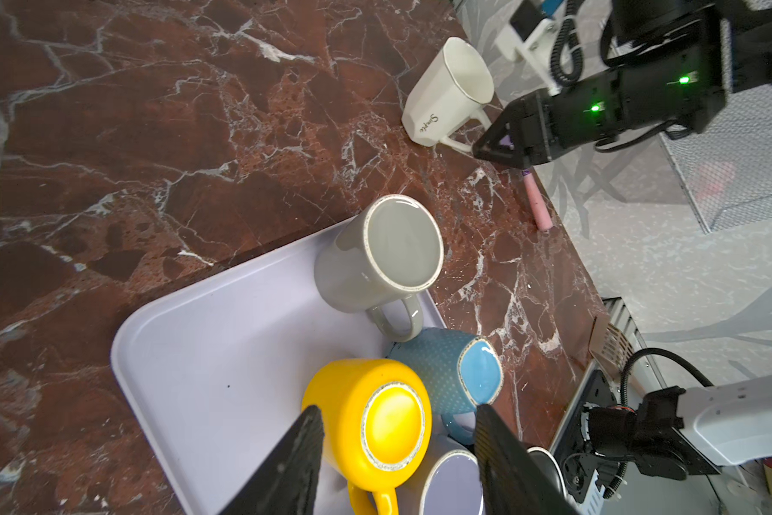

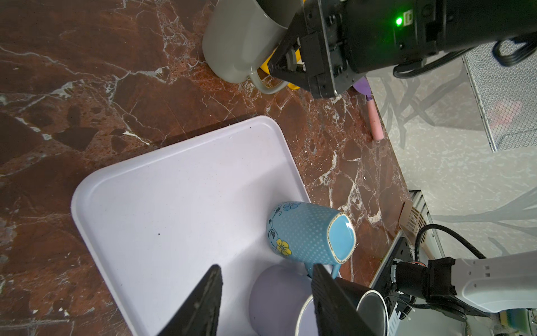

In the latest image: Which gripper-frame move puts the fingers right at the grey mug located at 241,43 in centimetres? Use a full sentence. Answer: To bring the fingertips to the grey mug located at 241,43, the gripper must move 2.6cm to the left, 10.9cm up and 18.5cm forward.
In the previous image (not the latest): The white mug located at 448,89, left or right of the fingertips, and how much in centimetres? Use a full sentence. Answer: With respect to the gripper tips, the lateral displacement of the white mug located at 448,89 is 6.2cm to the right.
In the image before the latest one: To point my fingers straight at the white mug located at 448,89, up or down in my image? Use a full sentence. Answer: In the wrist camera frame, the gripper points at the white mug located at 448,89 by going up.
